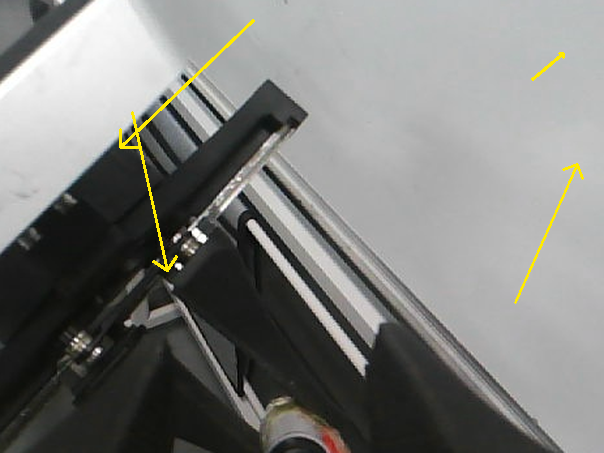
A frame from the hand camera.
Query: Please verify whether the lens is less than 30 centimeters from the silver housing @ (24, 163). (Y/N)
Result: Y
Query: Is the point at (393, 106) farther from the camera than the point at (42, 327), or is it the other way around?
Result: The point at (393, 106)
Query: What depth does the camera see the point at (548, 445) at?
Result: 32.9 centimeters
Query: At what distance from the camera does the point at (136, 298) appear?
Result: 18.2 centimeters
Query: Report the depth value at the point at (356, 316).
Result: 45.1 centimeters
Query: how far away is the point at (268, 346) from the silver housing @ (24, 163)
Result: 10.2 centimeters
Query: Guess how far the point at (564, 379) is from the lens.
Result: 31.3 centimeters
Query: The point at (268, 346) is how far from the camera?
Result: 19.3 centimeters
